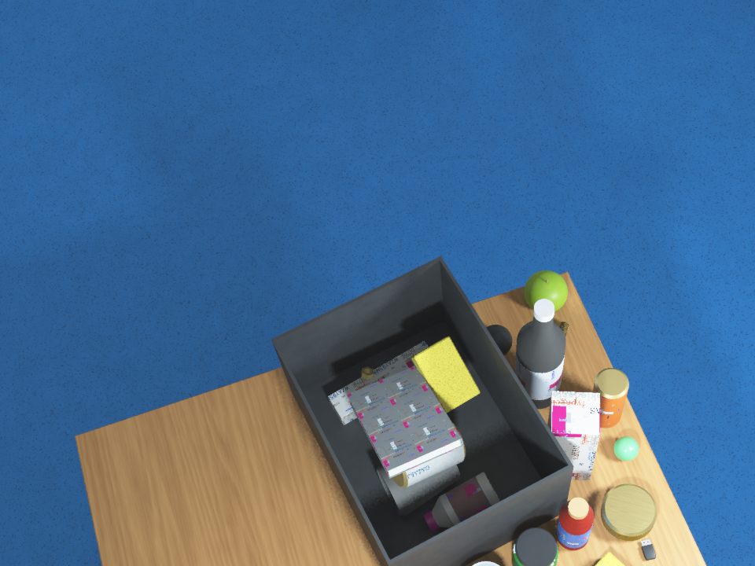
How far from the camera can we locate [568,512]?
68.18 inches

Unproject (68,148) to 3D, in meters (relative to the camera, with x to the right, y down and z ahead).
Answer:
(-0.901, -0.391, 3.387)

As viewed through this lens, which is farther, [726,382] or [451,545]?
[726,382]

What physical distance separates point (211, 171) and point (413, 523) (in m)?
1.686

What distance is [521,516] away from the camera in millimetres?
1755

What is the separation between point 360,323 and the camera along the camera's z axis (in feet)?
6.211

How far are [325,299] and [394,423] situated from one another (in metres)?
1.330

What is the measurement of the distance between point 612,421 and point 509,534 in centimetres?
25.8

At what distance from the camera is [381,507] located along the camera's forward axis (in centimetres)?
188.6

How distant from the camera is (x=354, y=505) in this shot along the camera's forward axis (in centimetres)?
176.3

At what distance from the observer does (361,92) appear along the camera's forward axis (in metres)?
3.392

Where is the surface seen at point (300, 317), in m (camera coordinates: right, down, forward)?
(-0.202, 0.092, 3.059)

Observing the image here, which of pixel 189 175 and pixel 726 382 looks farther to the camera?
pixel 189 175

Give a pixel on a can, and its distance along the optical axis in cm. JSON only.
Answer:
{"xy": [628, 512], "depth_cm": 181.5}

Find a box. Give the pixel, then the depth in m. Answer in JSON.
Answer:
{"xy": [576, 428], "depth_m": 1.708}

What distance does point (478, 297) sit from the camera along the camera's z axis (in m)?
3.042

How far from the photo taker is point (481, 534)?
1.726 meters

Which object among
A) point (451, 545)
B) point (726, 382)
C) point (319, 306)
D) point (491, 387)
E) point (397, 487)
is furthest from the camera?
point (319, 306)

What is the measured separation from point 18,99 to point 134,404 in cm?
110.1
